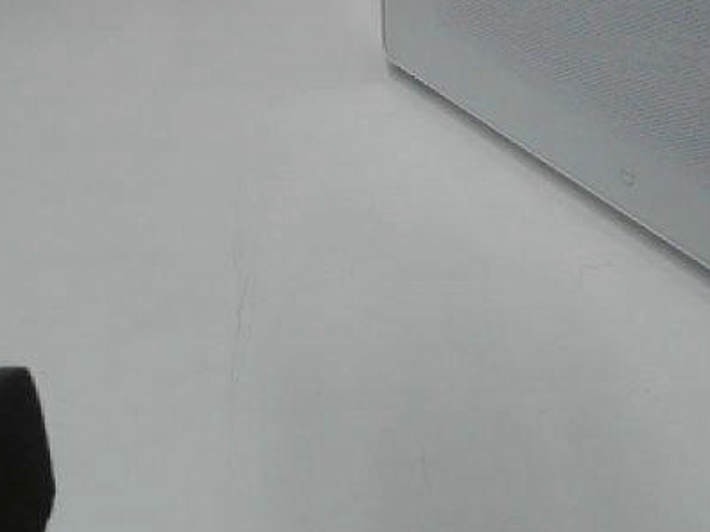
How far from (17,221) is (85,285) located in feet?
0.212

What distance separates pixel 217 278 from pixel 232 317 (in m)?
0.026

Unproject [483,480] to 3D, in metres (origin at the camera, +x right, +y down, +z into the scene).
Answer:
(0.054, 0.089, 0.375)

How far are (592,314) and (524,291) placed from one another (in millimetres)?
34

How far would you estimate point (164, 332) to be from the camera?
0.434 m

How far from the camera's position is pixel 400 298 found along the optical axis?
1.425ft

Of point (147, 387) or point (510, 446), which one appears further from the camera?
point (147, 387)

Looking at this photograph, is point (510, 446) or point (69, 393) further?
point (69, 393)

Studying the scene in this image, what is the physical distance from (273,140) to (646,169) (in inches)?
8.24

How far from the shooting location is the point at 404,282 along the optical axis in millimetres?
440

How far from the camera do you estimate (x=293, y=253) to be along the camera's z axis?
0.457 m

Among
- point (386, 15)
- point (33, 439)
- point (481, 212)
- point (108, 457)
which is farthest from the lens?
point (386, 15)

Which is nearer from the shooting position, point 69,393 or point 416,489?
point 416,489

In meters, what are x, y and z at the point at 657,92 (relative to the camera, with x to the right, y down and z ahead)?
(0.133, -0.076, 0.379)

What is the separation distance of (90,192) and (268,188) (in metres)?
0.097

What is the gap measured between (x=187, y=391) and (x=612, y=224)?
22.5 cm

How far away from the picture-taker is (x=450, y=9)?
46.1 cm

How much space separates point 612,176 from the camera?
1.443 ft

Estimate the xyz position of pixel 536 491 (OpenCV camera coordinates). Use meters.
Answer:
(0.075, 0.093, 0.370)

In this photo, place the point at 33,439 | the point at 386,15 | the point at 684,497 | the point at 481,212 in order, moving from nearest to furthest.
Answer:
the point at 33,439 → the point at 684,497 → the point at 481,212 → the point at 386,15

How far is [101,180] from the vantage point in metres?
0.500

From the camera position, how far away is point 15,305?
45.2cm

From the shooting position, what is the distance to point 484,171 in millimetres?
479
